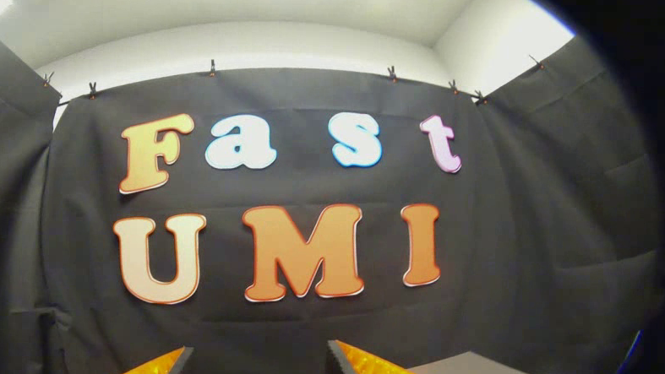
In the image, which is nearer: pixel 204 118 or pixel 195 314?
pixel 195 314

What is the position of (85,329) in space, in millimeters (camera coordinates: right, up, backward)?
(-821, -531, -534)

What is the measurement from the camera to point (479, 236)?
1019mm

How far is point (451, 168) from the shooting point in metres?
1.107

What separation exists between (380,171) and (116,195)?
3.155 ft

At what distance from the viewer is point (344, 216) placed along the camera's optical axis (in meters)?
0.890

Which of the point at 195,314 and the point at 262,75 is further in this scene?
the point at 262,75

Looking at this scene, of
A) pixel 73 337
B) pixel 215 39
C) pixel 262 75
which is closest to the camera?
pixel 73 337

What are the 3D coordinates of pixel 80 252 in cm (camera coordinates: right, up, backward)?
(-88.1, -22.4, -65.7)

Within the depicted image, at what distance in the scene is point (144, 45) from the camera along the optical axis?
49.67 inches

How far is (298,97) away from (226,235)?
2.292ft

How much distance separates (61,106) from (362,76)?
61.57 inches

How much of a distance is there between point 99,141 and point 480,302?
172.1 centimetres

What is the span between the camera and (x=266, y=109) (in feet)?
3.391

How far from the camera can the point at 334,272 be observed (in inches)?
32.08

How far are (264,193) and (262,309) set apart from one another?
420mm

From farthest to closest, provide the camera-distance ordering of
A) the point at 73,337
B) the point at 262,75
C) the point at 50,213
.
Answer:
the point at 262,75 → the point at 50,213 → the point at 73,337

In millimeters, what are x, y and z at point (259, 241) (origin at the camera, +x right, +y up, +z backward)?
(-218, -186, -800)

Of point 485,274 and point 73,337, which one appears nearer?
point 73,337

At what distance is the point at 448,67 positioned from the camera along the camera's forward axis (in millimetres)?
1637

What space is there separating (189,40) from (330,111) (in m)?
1.116

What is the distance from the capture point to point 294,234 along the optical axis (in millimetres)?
831

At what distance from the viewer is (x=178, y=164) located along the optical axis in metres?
0.859
